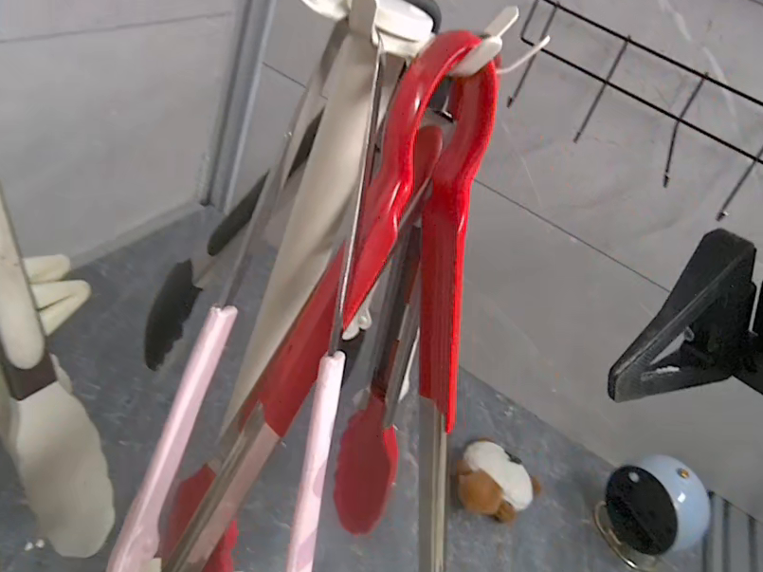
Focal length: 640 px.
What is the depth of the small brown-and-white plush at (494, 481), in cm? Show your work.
Real size: about 6.6 cm
Opposite edges: (473, 512), (513, 455)
Size in pixels = sqrt((513 - 473)^2 + (512 - 455)^2) = 70 px
Distance = focal length * real size / size in pixels = 640 * 6.6 / 70 = 60.3 cm
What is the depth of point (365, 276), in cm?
19.1
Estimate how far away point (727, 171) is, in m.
0.605
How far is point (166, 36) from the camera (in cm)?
67.3
